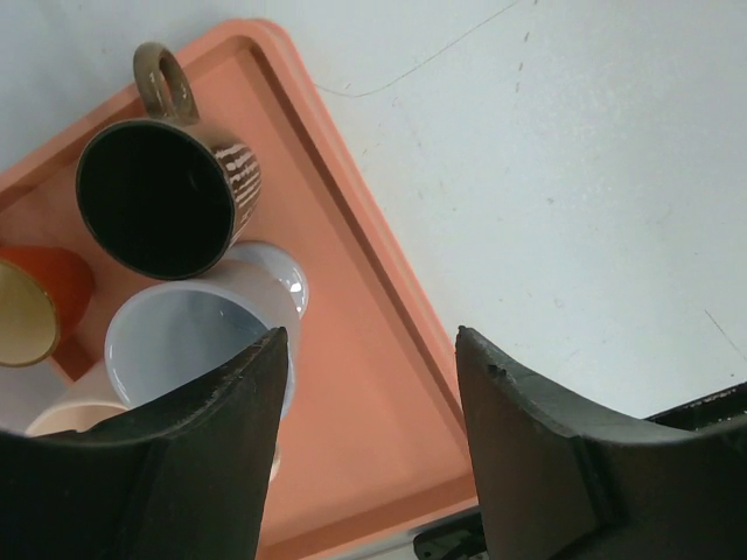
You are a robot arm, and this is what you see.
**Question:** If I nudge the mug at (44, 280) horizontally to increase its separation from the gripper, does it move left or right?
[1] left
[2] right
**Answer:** 1

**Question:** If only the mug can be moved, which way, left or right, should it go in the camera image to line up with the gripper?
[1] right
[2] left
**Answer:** 1

